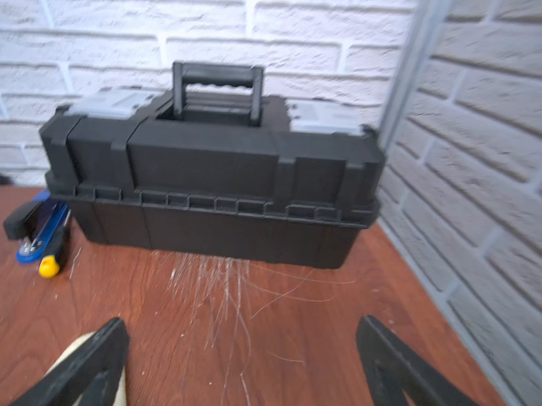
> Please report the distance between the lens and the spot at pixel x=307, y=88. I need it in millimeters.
452 mm
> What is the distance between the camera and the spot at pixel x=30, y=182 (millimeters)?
458 mm
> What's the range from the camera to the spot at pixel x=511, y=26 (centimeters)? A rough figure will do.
31 cm
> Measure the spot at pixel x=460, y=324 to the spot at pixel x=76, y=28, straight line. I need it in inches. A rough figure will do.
30 in
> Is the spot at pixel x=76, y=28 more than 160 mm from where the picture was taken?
Yes
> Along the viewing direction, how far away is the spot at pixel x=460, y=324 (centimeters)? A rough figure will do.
39 cm
